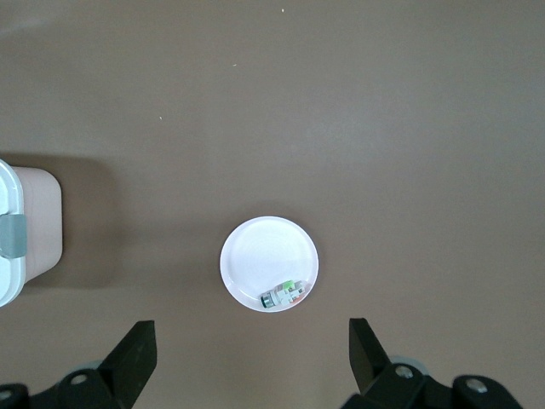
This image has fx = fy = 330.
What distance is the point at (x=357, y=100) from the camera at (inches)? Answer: About 23.6 inches from the camera.
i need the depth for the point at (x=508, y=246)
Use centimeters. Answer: That's 62.1 centimeters.
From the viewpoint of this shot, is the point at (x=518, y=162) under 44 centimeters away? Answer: No
